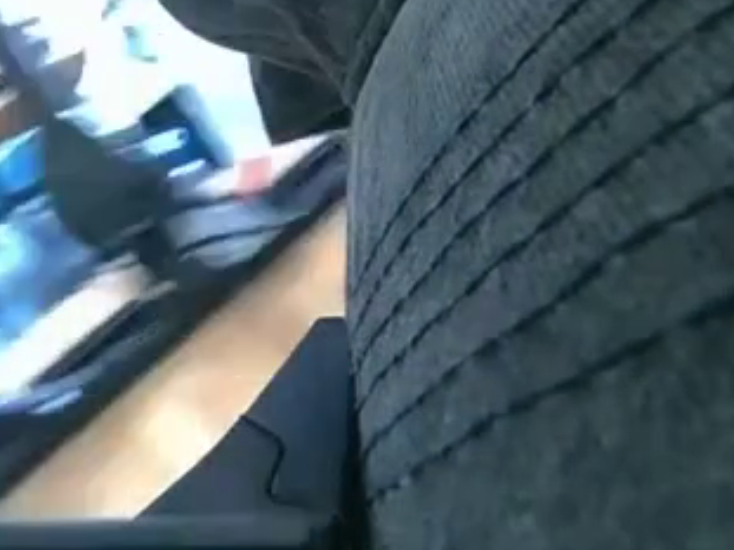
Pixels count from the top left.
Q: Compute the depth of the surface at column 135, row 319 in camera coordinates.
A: 59.8cm
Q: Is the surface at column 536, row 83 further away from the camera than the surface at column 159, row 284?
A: no
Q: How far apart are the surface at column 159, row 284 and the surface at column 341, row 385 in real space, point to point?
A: 53.6cm
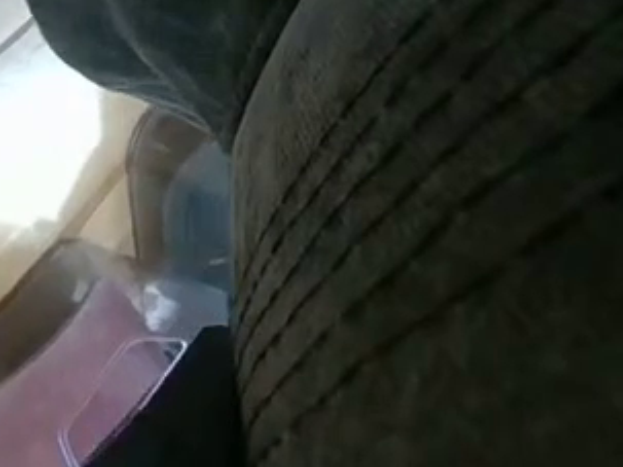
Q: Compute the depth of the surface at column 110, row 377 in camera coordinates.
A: 35.2cm
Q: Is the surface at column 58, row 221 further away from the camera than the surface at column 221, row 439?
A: yes
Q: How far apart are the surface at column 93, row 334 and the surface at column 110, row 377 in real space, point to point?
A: 2.5cm
